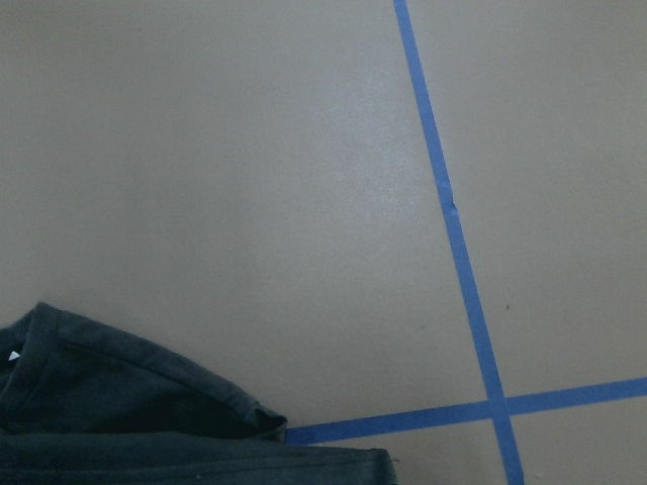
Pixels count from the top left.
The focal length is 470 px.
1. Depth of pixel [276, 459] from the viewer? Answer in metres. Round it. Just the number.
0.25
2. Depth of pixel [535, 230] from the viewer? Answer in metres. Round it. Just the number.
0.31
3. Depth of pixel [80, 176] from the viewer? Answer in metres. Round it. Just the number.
0.33
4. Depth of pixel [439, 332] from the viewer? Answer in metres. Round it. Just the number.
0.29
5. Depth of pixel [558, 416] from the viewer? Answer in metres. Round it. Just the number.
0.27
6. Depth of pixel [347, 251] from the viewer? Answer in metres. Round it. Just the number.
0.31
